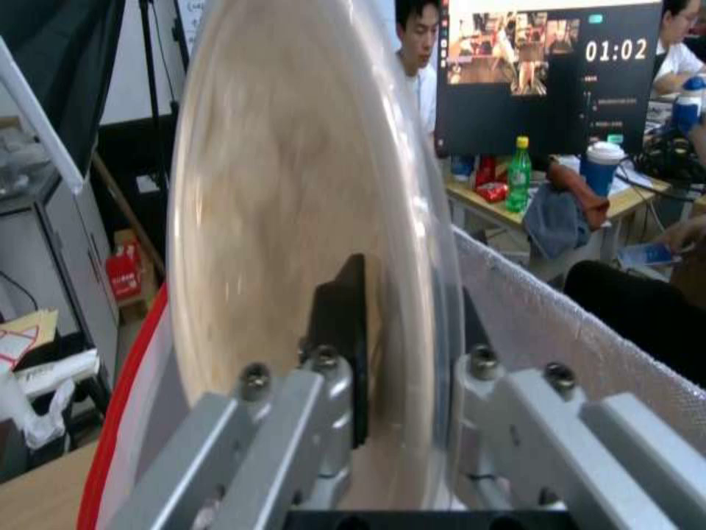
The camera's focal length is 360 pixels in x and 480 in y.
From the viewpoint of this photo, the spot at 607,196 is 3.7 feet away.
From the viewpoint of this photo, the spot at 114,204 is 7.3 feet away.
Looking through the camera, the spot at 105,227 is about 7.3 feet away.
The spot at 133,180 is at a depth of 7.2 feet.
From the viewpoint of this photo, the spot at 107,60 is 3.0 feet away.
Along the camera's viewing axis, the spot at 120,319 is 6.8 feet out.
